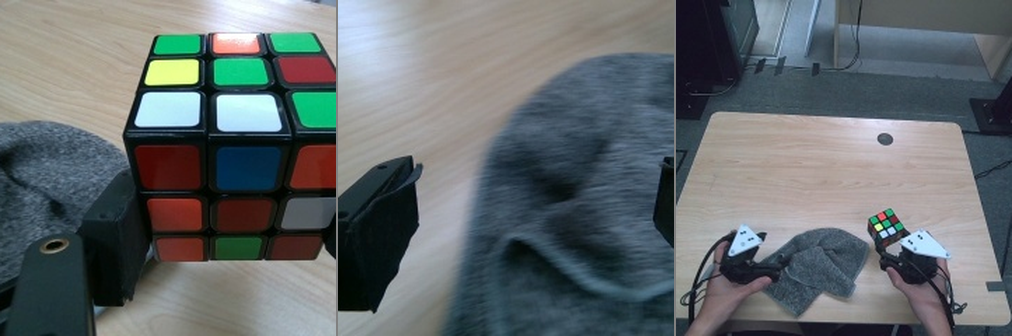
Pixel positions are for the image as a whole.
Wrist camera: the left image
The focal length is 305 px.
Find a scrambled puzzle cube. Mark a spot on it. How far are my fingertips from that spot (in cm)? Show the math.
Where the fingertips would meet: at (236, 185), depth ~ 11.2 cm
Scrambled puzzle cube: at (245, 140), depth ~ 6.7 cm
Forward = object depth - fingertip depth = 6.7 - 11.2 = -4.5 cm
Right of the fingertips ~ -0.1 cm
Down from the fingertips ~ -1.2 cm
Total distance = sqrt(forward**2 + right**2 + down**2) = sqrt((-4.5)**2 + (-0.1)**2 + (-1.2)**2) = 4.7 cm
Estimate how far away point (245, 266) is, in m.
0.18
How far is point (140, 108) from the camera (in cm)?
7.2
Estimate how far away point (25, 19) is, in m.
0.39
